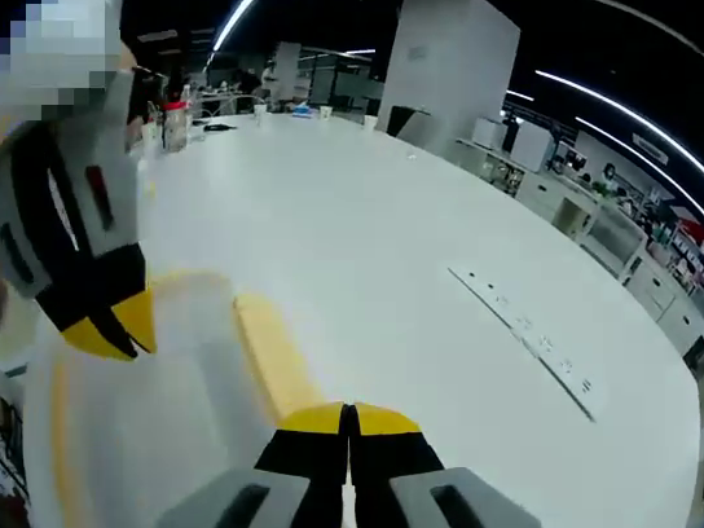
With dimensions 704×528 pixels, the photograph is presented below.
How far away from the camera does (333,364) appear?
0.217 metres

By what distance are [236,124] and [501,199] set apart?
1194mm

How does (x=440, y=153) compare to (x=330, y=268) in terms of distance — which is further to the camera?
(x=440, y=153)

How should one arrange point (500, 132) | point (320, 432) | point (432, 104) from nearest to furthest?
point (320, 432) < point (500, 132) < point (432, 104)

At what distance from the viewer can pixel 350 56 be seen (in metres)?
4.781

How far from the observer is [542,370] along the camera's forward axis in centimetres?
23.7

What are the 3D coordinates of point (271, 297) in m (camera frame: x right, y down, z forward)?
(-0.082, 0.033, 0.268)

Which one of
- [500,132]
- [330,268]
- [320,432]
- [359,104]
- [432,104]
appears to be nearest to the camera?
[320,432]

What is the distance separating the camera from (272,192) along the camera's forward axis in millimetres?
479

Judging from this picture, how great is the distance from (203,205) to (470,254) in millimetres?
449

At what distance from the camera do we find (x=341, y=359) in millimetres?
223

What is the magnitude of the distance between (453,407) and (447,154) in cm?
310.6

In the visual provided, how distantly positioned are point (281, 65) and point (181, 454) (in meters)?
6.985

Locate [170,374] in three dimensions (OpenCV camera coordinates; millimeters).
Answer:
(-150, 88, 175)

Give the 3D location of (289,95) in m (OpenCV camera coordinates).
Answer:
(-1.459, -4.051, 5.492)

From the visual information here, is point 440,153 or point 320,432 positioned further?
point 440,153

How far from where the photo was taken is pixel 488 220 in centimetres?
56.6

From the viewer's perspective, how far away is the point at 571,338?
288 millimetres

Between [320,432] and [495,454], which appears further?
[495,454]

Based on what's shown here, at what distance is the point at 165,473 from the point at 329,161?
730mm

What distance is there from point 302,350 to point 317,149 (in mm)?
726

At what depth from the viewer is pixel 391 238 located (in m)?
0.404

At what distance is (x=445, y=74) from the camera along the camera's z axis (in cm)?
232.5
